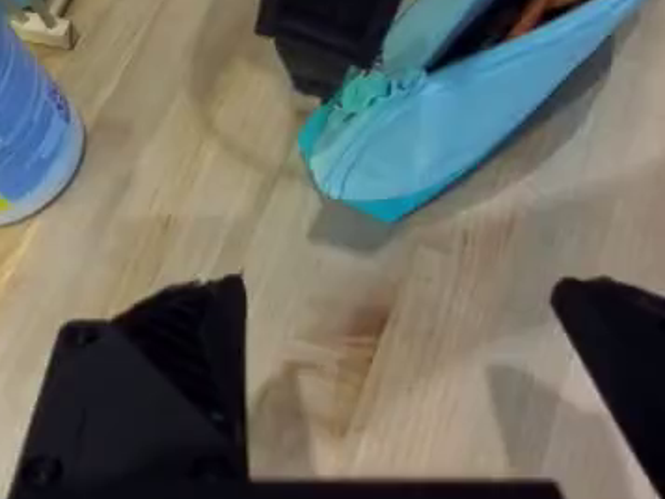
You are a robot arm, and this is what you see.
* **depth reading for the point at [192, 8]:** 47 centimeters
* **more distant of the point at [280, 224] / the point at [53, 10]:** the point at [53, 10]
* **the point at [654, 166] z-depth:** 39 centimeters
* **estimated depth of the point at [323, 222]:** 40 centimeters
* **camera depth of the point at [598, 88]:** 41 centimeters
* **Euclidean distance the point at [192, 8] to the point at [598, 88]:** 27 centimeters
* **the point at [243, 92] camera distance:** 44 centimeters
